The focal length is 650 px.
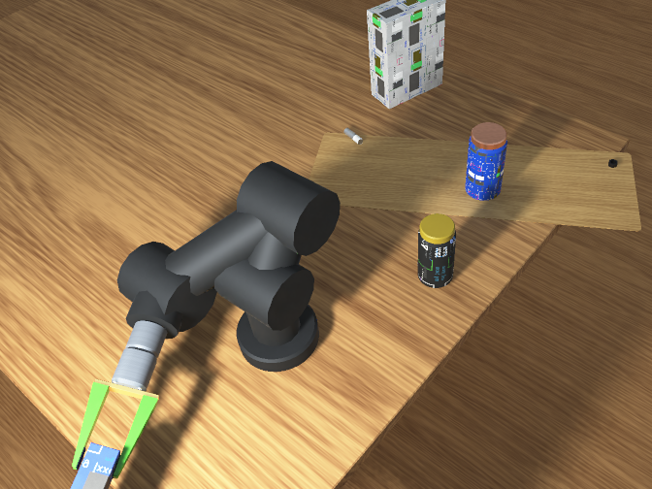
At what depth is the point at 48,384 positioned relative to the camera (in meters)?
1.062

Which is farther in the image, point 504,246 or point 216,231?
point 504,246

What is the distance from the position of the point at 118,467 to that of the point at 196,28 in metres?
1.258

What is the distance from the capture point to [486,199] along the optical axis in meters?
1.222

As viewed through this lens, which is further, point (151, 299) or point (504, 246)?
point (504, 246)

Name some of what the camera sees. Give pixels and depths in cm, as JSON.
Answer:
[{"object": "jar", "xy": [436, 250], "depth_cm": 102.8}, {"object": "box", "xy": [406, 48], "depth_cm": 136.5}]

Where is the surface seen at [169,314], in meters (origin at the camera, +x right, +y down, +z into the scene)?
(-0.224, 0.101, 0.946)

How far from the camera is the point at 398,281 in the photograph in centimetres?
112.5

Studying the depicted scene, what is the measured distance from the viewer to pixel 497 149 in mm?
1138

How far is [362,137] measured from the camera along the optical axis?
1394mm

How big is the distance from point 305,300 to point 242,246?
129mm

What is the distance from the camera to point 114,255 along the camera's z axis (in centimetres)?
123.5

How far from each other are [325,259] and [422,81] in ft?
1.741

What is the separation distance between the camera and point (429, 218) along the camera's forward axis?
103.9 centimetres

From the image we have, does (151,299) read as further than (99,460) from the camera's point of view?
Yes

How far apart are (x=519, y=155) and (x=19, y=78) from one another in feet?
4.070

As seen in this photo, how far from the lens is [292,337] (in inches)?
40.35

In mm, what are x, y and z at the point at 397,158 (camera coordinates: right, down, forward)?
(148, -178, 1338)
